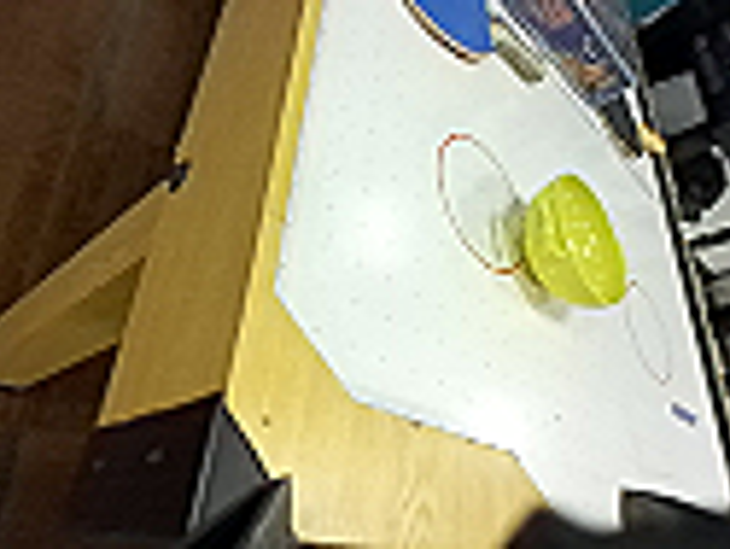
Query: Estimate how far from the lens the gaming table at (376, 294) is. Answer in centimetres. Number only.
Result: 31.9
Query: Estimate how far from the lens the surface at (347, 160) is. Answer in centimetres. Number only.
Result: 33.9
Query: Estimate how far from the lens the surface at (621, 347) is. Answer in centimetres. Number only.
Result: 57.2
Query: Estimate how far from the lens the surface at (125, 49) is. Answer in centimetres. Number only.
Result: 119.1
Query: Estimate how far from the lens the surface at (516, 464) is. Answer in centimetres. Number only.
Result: 34.5
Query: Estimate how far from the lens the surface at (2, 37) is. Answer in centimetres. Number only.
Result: 101.5
